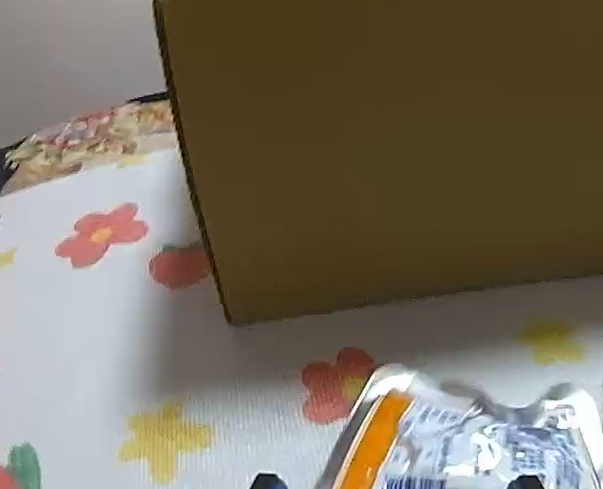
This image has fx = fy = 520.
I want to know how far pixel column 321, row 358 is from the camera. Answer in a sentence.
=> Seen from the camera, pixel column 321, row 358 lies at a depth of 17.7 centimetres.
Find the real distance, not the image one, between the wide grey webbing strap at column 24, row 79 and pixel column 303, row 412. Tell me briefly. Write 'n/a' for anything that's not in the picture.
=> n/a
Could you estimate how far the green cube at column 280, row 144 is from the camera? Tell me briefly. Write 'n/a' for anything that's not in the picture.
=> n/a
Find the silver packet. Give the pixel, then the depth in cm. Write 'n/a' for anything that's not in the picture.
=> column 454, row 471, 11.2 centimetres
Say the depth of pixel column 107, row 93. Answer in a sentence.
=> Along the camera's viewing axis, pixel column 107, row 93 is 189.2 centimetres out.
